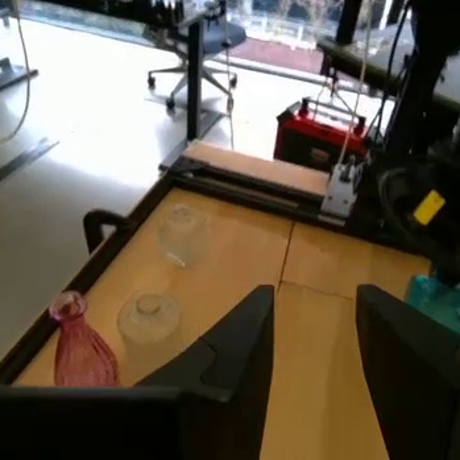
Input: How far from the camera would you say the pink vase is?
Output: 45 centimeters
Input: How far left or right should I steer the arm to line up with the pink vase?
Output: 21 centimeters left
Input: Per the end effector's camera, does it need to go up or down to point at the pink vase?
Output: Down
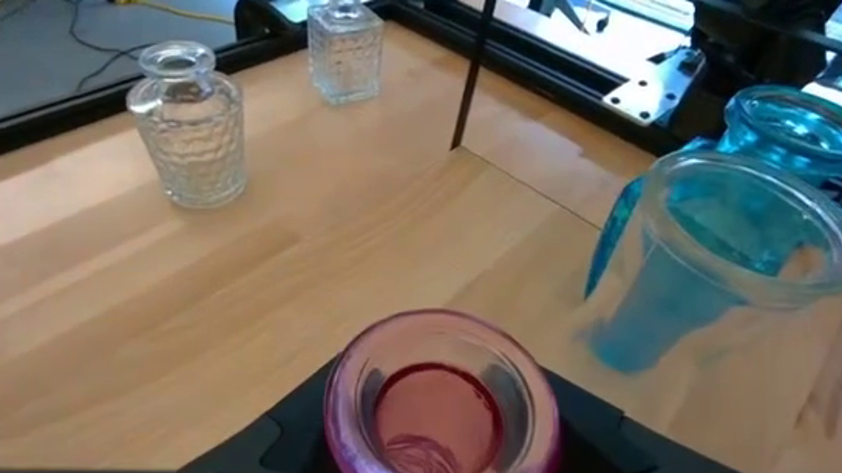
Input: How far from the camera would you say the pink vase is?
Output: 8 centimeters
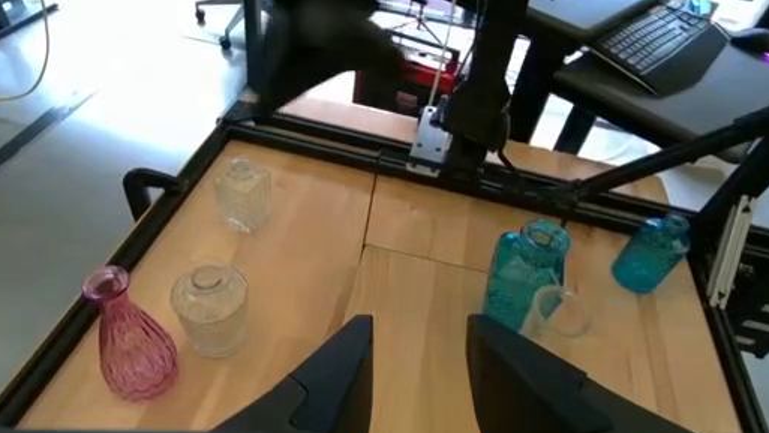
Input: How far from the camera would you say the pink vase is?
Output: 43 centimeters
